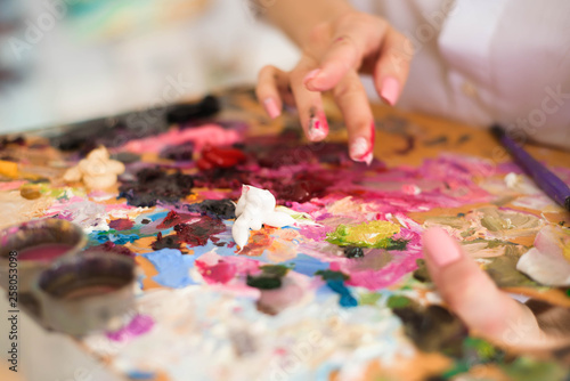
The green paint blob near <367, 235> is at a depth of 38.6 centimeters.
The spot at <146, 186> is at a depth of 44.5 centimeters.
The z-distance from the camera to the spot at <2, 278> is 34.9 centimeters.
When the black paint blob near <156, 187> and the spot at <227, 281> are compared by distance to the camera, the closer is the spot at <227, 281>.
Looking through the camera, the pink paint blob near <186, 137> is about 53.0 centimeters away.
